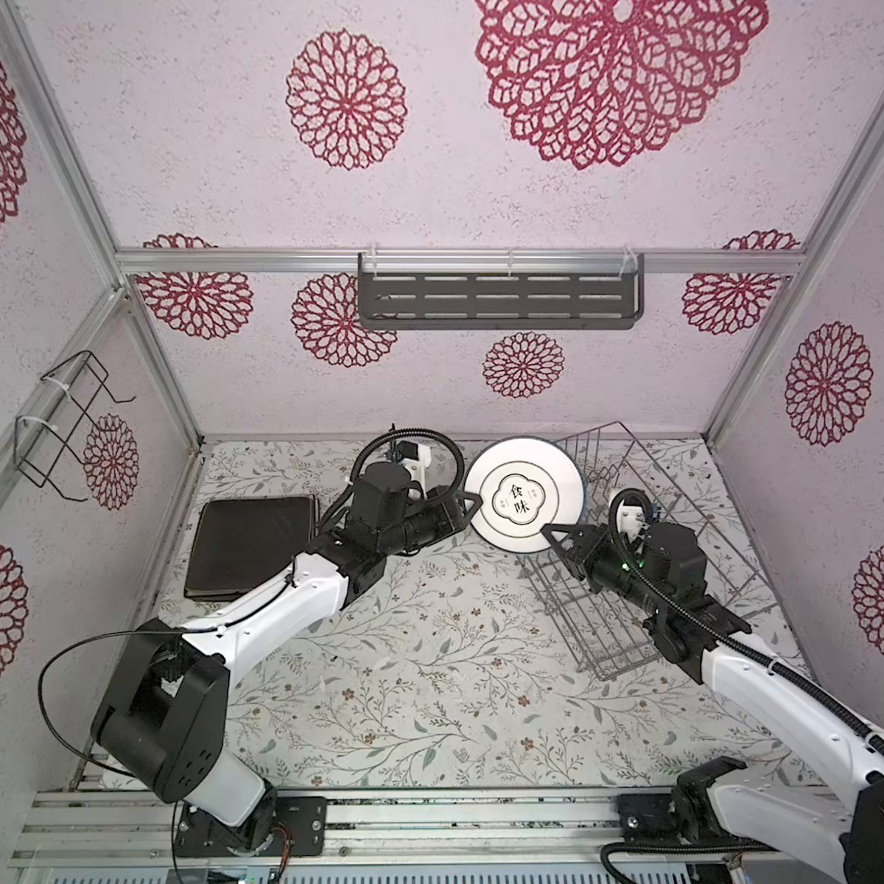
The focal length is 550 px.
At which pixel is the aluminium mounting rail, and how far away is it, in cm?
(405, 828), 77.2 cm
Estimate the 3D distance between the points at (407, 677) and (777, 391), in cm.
88.8
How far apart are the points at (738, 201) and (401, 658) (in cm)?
92.7
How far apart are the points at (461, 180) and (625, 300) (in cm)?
34.2
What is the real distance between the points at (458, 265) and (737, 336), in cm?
58.5
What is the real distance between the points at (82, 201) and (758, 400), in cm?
127.6
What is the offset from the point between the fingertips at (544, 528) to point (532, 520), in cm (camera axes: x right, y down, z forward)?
-1.8, -1.2, 0.4
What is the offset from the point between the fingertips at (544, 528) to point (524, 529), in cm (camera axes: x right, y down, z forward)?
-2.9, 0.1, 0.5
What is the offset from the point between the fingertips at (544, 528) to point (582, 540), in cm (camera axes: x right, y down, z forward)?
3.8, 1.1, -6.2
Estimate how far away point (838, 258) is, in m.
0.92
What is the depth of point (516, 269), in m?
0.95
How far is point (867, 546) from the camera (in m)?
0.86
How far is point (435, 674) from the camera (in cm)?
89.7
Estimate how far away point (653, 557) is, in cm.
62.7
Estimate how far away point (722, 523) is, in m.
1.10
